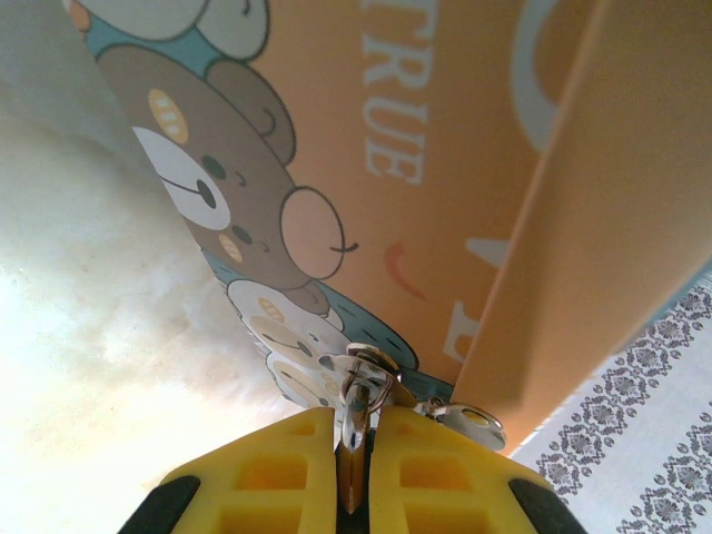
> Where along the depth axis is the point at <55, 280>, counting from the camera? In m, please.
Estimated at 0.109m.
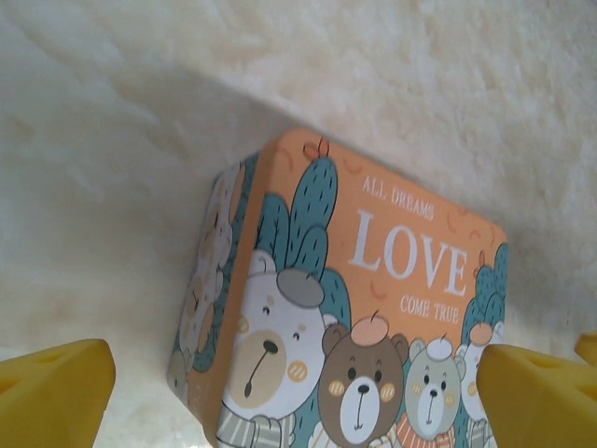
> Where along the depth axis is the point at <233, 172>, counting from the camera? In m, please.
Estimated at 0.179m.
